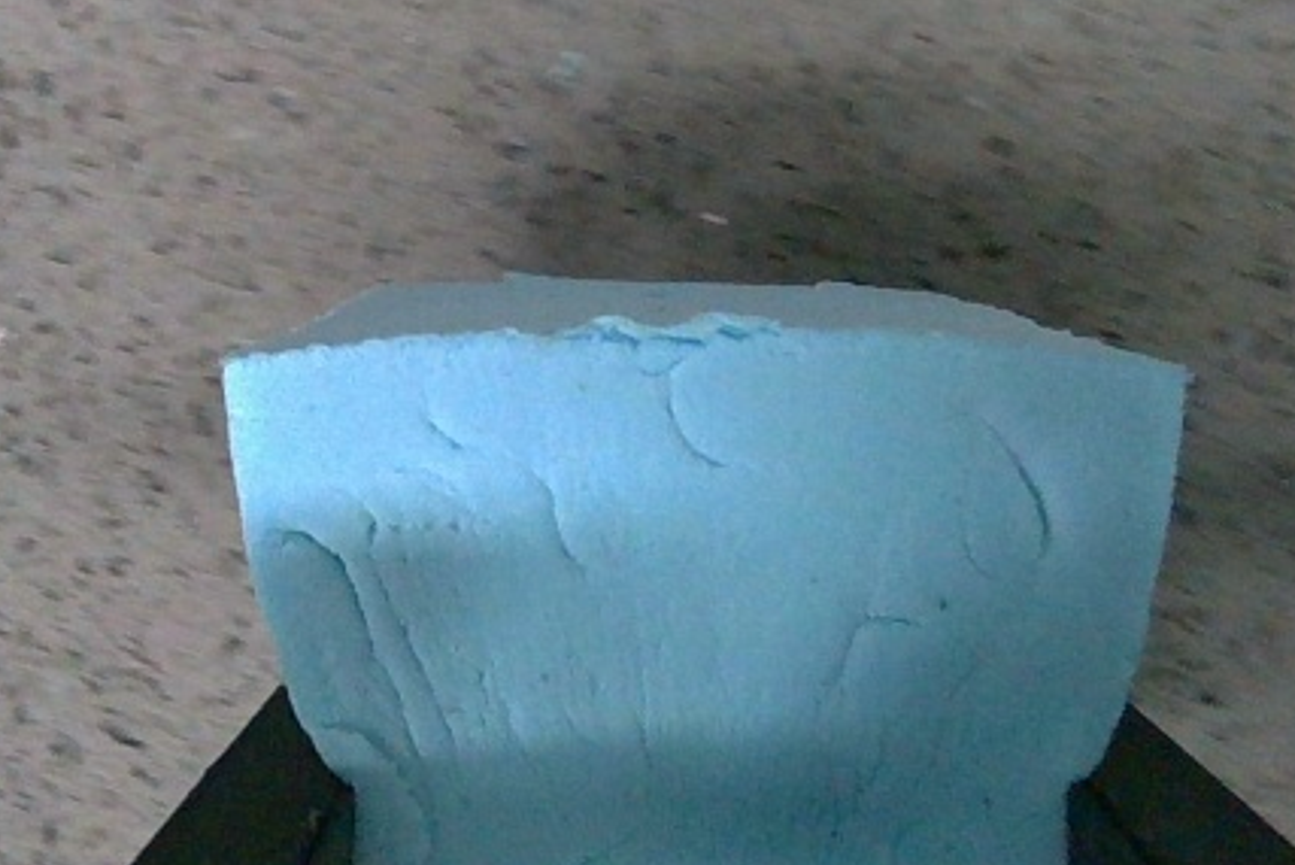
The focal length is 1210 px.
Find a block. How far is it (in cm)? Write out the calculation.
Pixel: (705, 617)
Edge pixels: (283, 660), (1135, 660)
Apparent size = 1135 - 283 = 852 px
Actual size ≈ 5.1 cm
Distance = focal length · actual size / apparent size = 1210 · 5.1 / 852 = 7.2 cm
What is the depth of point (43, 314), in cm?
16.4
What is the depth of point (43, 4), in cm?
16.2
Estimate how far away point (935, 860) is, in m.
0.073
